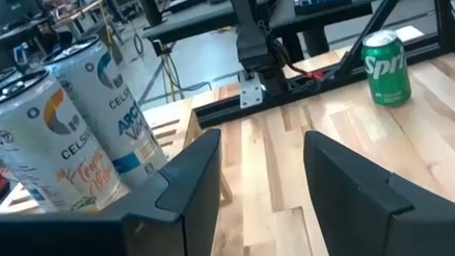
Trimming the image upward from its lower edge, which of the green can located at (382, 52) or the silver can located at (32, 117) is the first to be trimmed off? Answer in JSON.
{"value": "the silver can"}

Suppose a depth sensor read the silver can located at (32, 117) as exactly as far away as the green can located at (382, 52), and the reading for the green can located at (382, 52) was accurate. Was the reading for the silver can located at (32, 117) too high or too low? Answer in JSON.
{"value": "too high"}

Seen from the camera, is the motion left or right when the hand shifts sideways from where the green can located at (382, 52) is to where the silver can located at (32, 117) is? Answer in JSON.
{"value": "left"}

If they were matching objects, which would take up more pixels in this wrist-camera shot, the green can located at (382, 52) or the silver can located at (32, 117)? Answer in JSON.
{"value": "the silver can"}

In a Cartesian frame with y pointing up over the image, would subtracting the y of the silver can located at (32, 117) from the y of the green can located at (382, 52) give a negative or positive number? Answer in JSON.
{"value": "positive"}

Would sliding the green can located at (382, 52) a little rightward in the image bring it nearer to the silver can located at (32, 117)? Answer in JSON.
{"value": "no"}

